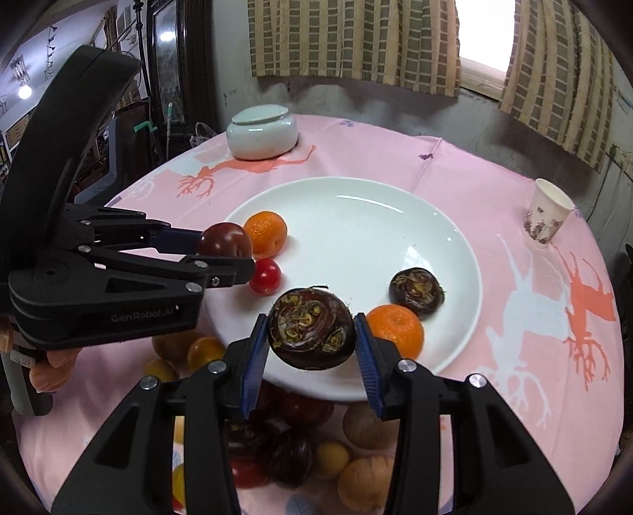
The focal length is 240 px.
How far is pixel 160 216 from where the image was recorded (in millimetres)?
304

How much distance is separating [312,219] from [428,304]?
6.35 inches

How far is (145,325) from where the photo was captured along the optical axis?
7.1cm

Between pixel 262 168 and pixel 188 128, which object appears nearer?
pixel 262 168

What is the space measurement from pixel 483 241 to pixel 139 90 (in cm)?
219.5

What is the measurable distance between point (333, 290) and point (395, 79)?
2.469 feet

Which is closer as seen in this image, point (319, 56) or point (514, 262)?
point (514, 262)

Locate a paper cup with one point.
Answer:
[548,218]

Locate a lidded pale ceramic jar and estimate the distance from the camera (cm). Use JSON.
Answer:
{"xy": [262, 130], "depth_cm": 37.0}

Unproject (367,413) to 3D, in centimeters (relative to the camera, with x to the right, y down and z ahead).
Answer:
(3.3, 9.4, 12.4)

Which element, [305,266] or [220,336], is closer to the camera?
[220,336]

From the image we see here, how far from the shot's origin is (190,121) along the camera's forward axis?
1111 millimetres

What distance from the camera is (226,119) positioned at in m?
1.270

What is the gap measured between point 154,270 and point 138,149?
1.915 m

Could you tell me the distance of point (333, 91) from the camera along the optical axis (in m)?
0.877

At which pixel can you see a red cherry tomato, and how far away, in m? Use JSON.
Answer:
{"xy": [266, 276], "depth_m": 0.196}

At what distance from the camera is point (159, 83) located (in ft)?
3.410

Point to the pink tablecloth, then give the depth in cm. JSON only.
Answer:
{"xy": [495, 190], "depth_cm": 32.3}

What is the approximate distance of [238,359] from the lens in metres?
0.083

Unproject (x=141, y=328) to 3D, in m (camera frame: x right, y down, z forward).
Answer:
(-0.063, 0.025, 0.070)

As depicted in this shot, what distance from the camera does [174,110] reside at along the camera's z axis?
44.04 inches
